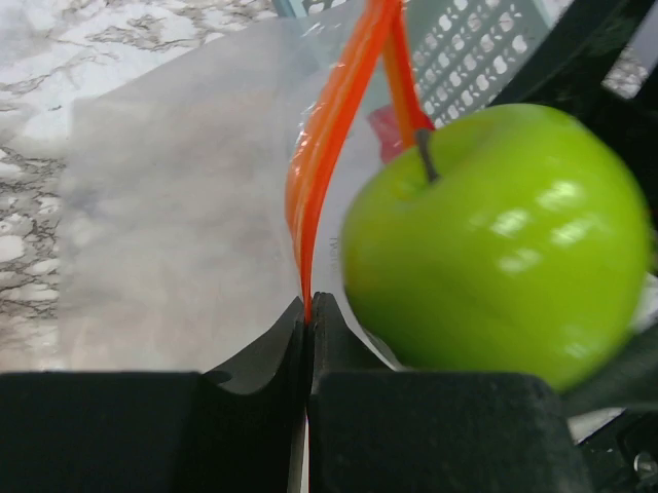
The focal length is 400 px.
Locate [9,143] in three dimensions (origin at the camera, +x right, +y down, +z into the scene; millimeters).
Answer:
(-268, -90, 330)

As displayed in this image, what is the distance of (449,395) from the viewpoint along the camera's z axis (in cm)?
3.2

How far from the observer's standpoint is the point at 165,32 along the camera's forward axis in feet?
1.29

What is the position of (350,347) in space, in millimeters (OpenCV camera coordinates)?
(4, 22, 92)

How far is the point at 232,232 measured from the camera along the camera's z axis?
0.36 meters

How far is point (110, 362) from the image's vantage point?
0.31 metres

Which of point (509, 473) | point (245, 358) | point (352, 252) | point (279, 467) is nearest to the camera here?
point (509, 473)

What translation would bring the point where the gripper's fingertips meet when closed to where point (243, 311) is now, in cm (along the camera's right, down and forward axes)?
(-7.0, 3.3, 19.7)

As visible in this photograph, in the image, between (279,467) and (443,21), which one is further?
(443,21)

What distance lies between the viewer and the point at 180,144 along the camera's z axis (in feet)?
1.21

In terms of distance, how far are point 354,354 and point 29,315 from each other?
0.32 m

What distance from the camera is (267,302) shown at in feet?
1.16

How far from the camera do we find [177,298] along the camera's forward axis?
334mm

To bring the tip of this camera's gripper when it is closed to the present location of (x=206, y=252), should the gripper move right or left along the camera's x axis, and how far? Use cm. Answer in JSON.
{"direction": "left", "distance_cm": 10.3}

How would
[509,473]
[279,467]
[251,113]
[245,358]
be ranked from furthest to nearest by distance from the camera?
[251,113], [245,358], [279,467], [509,473]

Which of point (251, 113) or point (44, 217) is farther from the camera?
point (251, 113)

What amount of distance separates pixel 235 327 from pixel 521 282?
0.29 meters

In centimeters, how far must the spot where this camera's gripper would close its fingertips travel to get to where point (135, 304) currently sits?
23.4

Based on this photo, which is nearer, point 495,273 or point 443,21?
point 495,273

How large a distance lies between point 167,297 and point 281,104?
0.717ft

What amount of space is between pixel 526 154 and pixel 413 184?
26mm

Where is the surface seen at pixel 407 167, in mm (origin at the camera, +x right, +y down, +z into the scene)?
(20, -22, 106)

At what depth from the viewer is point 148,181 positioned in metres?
0.35

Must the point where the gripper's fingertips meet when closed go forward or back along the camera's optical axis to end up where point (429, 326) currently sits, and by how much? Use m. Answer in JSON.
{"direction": "back", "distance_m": 0.057}

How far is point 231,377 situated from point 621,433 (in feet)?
1.63

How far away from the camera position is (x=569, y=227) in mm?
82
